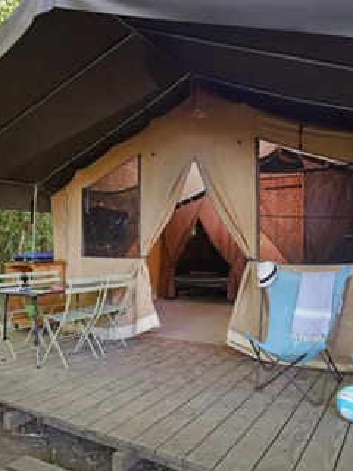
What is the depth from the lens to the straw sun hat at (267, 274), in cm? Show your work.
Edges: (265, 260), (265, 287)
True span across the line of sight ≈ 23.3 cm
Span in the image = 287 - 260 = 27 px
Focal length ≈ 370 px
Depth = focal length · true span / span in the image = 370 · 23.3 / 27 = 319.3 cm
